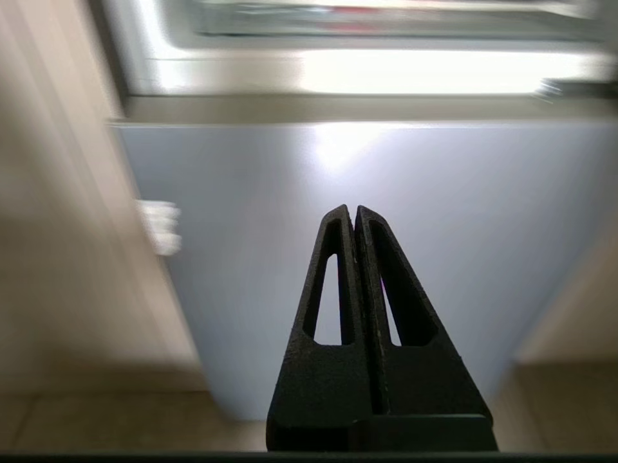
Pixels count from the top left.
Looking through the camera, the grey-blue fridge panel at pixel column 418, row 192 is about 50.9 centimeters away.
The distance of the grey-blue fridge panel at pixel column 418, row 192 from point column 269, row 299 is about 26.7 centimeters.
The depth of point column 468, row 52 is 45.7 centimeters.
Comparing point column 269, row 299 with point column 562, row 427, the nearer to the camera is point column 269, row 299.
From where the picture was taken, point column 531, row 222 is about 56.9 centimeters away.
